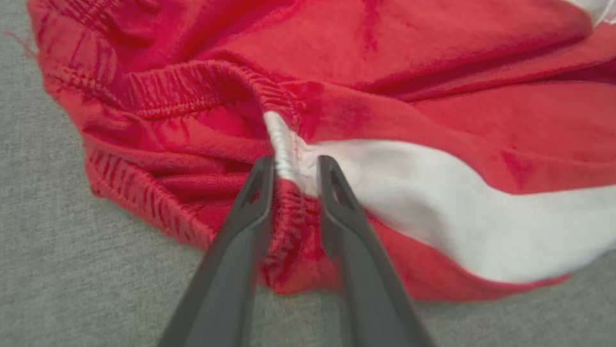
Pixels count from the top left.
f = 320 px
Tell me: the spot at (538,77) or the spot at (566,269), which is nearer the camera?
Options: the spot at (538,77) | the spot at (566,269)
the spot at (566,269)
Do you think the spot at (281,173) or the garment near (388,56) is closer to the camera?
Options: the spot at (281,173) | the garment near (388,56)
the spot at (281,173)
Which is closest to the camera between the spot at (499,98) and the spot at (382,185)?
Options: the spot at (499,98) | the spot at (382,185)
the spot at (382,185)
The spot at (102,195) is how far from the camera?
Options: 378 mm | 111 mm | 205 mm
111 mm
